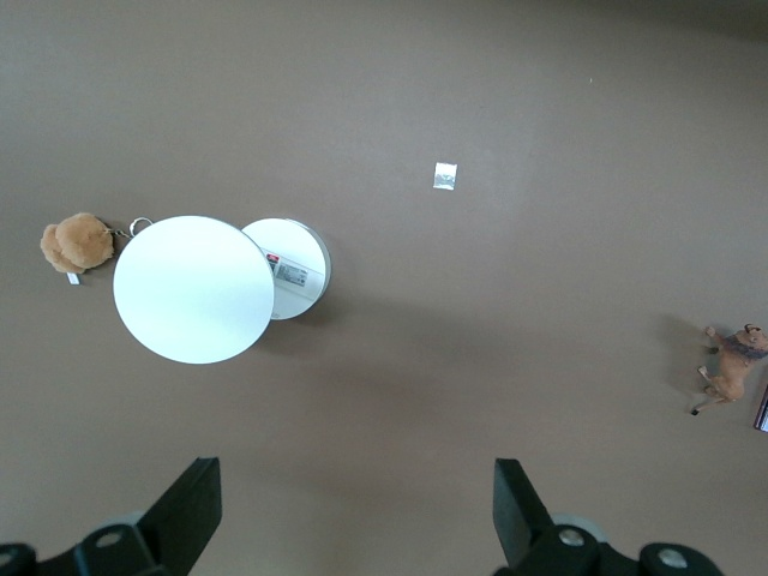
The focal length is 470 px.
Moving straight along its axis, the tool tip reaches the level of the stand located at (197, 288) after 19.3 cm.
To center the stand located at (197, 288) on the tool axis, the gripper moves 13.5 cm to the left and 4.9 cm up.
